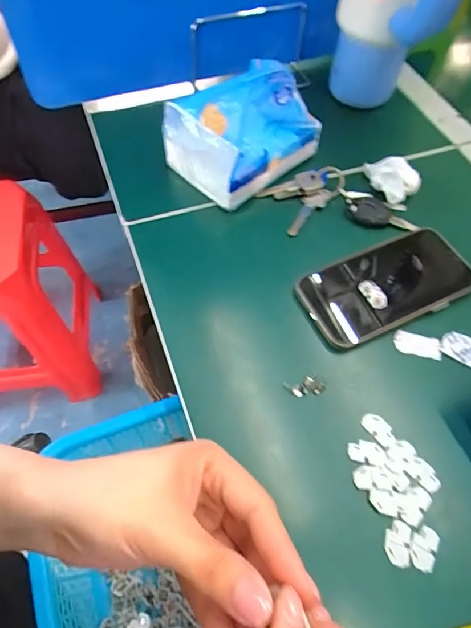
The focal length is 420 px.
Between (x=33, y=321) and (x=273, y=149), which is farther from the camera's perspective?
(x=33, y=321)

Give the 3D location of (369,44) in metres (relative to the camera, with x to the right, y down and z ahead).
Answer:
(0.144, -0.291, 0.457)

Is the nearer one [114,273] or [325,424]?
[325,424]

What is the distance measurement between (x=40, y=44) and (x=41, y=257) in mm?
682

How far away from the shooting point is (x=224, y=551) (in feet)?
0.588

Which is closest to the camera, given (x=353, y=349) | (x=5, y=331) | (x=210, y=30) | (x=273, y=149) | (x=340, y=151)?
(x=353, y=349)

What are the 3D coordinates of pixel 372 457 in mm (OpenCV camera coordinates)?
(99, 105, 308)

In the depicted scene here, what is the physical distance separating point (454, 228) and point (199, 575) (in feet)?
1.679

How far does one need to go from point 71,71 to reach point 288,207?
0.316 m

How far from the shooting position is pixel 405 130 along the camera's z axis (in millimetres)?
554

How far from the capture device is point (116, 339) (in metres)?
1.166

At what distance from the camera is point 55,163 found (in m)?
0.824

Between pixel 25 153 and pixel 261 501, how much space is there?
2.788 feet

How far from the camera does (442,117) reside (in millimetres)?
547

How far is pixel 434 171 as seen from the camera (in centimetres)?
50.3

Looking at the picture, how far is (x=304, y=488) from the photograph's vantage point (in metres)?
0.299

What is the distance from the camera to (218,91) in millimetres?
389

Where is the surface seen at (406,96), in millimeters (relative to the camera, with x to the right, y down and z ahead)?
(214, -273, 530)

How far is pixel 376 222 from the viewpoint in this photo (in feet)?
1.401

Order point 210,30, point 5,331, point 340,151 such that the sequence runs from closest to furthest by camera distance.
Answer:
point 210,30, point 340,151, point 5,331

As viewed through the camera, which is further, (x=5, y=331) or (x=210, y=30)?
(x=5, y=331)

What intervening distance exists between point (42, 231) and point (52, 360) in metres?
0.335

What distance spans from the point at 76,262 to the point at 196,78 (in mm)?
673
